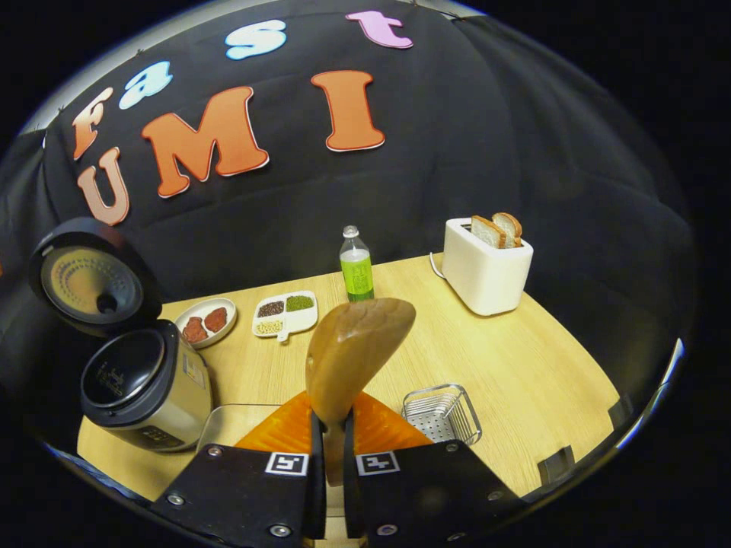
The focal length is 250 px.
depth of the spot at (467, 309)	0.51 meters
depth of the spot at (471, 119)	0.58 meters
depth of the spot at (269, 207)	0.63 meters
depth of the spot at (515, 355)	0.36 meters
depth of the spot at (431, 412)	0.29 meters
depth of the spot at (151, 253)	0.60 meters
